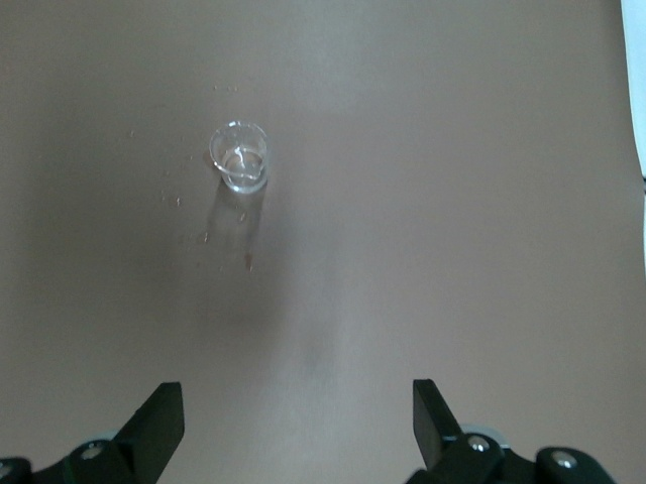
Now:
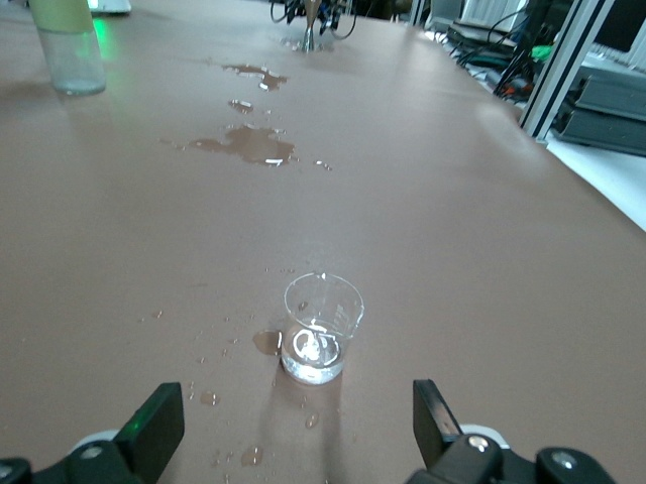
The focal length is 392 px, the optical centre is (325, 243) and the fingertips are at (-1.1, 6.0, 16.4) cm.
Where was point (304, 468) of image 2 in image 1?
[234, 246]
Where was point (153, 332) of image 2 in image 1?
[130, 150]
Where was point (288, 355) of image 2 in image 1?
[225, 173]
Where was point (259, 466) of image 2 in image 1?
[207, 243]
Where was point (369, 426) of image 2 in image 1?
[280, 222]
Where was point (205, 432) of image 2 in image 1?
[173, 224]
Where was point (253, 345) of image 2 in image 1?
[203, 161]
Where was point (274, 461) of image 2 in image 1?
[216, 241]
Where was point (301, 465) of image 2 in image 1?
[232, 244]
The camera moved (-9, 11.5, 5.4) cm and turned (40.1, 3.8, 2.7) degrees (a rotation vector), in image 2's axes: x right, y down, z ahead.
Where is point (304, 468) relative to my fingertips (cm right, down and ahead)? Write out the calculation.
In image 1: (234, 246)
Lens distortion: small
Corrected for the turn = (234, 246) rotated by (-40.1, -3.8, -2.7) degrees = (179, 590)
Shift in x = 179 − 304 = -125 px
Pixels from centre = 179 − 325 = -146 px
Depth = (focal length × move right − pixels from centre × move ahead) / shift = (392 × (-9) − (-146) × 5.4) / (-125) = (-3528 − (-788.4)) / (-125) = -2739.6 / (-125) = 21.9 cm
Right of the camera = (x − centre x) × depth / focal length = (304 − 325) × 21.9 / 392 = -1.2 cm
Down from the camera = (y − centre y) × depth / focal length = (468 − 243) × 21.9 / 392 = 12.6 cm
From the fingertips = (right, down, depth) − fingertips = (-1.2, 12.6, 21.9) − (-1.1, 6.0, 16.4) = (-0.1, 6.6, 5.5) cm
Between the fingers? no
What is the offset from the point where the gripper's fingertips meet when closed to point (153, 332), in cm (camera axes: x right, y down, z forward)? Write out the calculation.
In image 1: (130, 150)
Lens distortion: small
Corrected for the turn = (130, 150) rotated by (-40.1, -3.8, -2.7) degrees = (76, 455)
Shift in y = 455 − 332 = 123 px
Pixels from centre = 455 − 243 = 212 px
Depth = (focal length × move down − pixels from centre × move ahead) / shift = (392 × 11.5 − 212 × 5.4) / 123 = (4508 − 1144.8) / 123 = 3363.2 / 123 = 27.3 cm
Right of the camera = (x − centre x) × depth / focal length = (153 − 325) × 27.3 / 392 = -12.0 cm
Down from the camera = (y − centre y) × depth / focal length = (332 − 243) × 27.3 / 392 = 6.2 cm
From the fingertips = (right, down, depth) − fingertips = (-12.0, 6.2, 27.3) − (-1.1, 6.0, 16.4) = (-10.9, 0.2, 10.9) cm
Between the fingers? no
